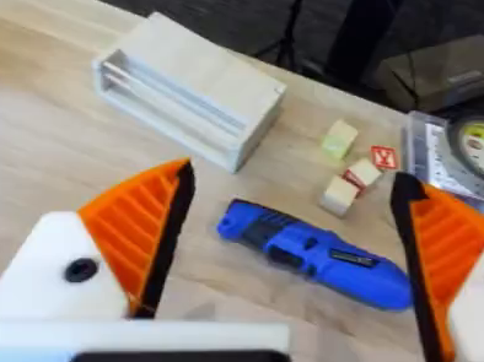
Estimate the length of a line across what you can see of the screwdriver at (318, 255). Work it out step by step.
Real size ≈ 4.9 cm
Edges: (308, 278), (330, 231)
Apparent size = sqrt((330 - 308)^2 + (278 - 231)^2) = 52 px
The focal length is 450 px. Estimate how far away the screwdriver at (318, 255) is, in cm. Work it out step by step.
Distance = focal length * real size / apparent size = 450 * 4.9 / 52 = 42.4 cm
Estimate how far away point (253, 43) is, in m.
1.931
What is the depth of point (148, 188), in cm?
17.1
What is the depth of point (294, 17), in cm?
160.3
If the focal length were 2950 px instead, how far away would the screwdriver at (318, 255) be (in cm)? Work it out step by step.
Distance = focal length * real size / apparent size = 2950 * 4.9 / 52 = 278.0 cm
